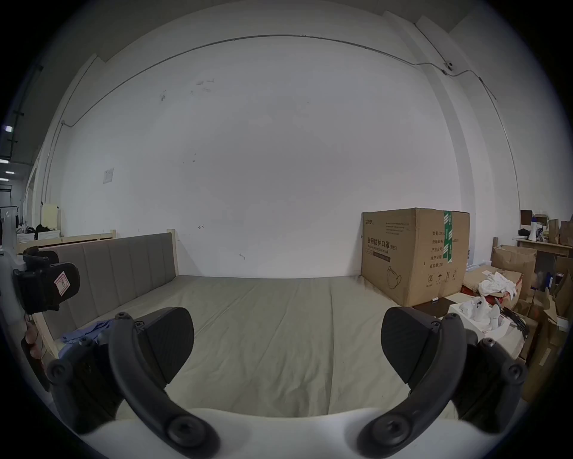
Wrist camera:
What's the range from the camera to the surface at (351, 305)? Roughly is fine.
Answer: 76 centimeters.
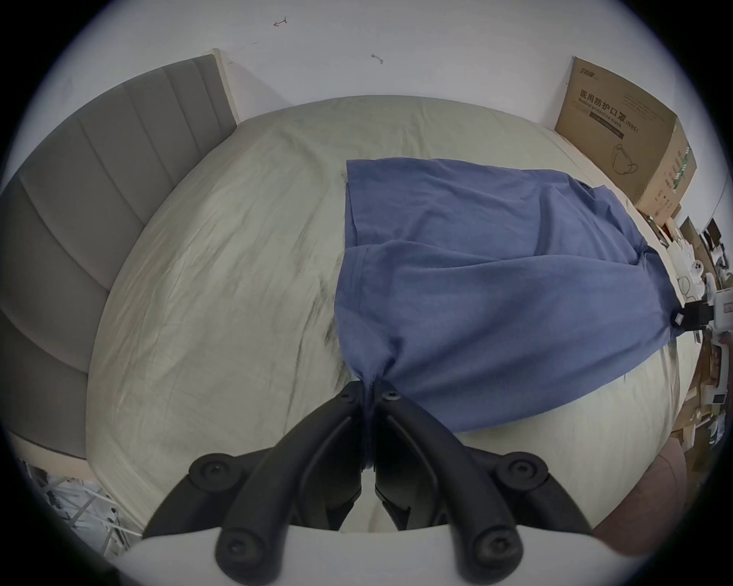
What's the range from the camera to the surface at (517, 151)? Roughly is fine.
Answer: 34 centimeters.
